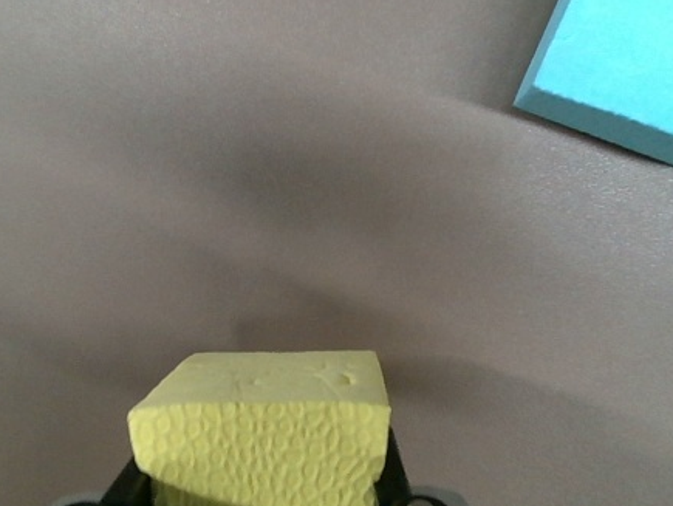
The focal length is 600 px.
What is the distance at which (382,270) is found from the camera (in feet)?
0.729

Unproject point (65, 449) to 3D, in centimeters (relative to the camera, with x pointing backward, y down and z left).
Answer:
(-26.7, 8.9, 12.2)

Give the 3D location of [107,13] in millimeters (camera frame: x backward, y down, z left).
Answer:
(-233, -96, 92)

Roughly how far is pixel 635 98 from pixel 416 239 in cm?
9.0

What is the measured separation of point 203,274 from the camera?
0.784 feet

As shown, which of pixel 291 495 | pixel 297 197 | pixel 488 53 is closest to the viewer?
pixel 291 495

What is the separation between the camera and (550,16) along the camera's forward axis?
198 millimetres

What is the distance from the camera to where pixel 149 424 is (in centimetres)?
12.7

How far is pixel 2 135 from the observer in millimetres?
252

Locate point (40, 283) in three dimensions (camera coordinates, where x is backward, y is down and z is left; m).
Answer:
(-0.258, 0.014, 0.130)

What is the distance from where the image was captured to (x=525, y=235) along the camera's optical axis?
0.209m

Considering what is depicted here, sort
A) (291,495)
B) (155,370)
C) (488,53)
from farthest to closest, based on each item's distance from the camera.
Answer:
(155,370) → (488,53) → (291,495)

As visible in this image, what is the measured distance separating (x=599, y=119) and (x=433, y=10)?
0.242 feet

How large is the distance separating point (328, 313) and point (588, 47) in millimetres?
128

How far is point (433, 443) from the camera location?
22.7 centimetres

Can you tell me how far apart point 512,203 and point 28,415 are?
23.0 cm

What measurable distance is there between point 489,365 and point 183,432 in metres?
0.126

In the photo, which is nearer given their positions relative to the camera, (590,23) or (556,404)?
(590,23)

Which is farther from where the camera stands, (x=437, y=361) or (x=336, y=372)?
(x=437, y=361)

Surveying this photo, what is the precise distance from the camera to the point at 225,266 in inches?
9.31

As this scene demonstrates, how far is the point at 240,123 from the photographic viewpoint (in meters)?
0.227

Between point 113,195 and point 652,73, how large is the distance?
0.196 m

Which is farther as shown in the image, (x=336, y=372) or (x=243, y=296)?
(x=243, y=296)
